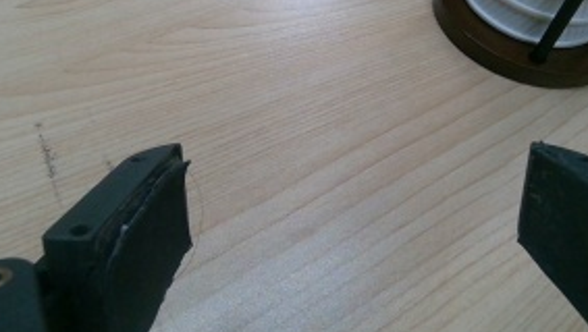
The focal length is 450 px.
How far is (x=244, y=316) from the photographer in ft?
0.507

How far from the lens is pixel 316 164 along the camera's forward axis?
187mm

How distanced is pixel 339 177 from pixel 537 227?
0.098 meters

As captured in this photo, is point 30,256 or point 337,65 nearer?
point 30,256

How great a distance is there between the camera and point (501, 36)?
21.9 cm

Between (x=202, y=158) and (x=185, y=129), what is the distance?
1.7 centimetres

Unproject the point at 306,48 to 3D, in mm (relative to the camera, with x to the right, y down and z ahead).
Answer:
(6, -59, 222)

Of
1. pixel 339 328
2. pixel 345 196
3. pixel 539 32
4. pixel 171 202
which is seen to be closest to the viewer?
pixel 171 202

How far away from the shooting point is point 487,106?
0.686 ft

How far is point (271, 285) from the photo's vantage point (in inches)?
6.30

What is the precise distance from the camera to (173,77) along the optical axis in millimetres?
208

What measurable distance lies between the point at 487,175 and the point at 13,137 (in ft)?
0.647

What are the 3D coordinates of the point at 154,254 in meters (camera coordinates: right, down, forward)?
(-0.025, 0.016, 0.083)

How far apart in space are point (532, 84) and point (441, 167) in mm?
74

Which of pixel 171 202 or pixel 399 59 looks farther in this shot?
pixel 399 59

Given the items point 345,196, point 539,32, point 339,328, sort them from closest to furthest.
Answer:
point 339,328
point 345,196
point 539,32

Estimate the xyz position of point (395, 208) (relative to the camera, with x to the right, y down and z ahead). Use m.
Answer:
(0.040, 0.017, 0.178)

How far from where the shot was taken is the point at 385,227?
6.84 inches

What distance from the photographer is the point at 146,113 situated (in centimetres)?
19.7

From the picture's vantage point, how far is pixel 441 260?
16.8 cm

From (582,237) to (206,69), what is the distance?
6.77 inches

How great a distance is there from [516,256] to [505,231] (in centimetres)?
1.0

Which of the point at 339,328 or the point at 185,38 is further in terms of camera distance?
the point at 185,38
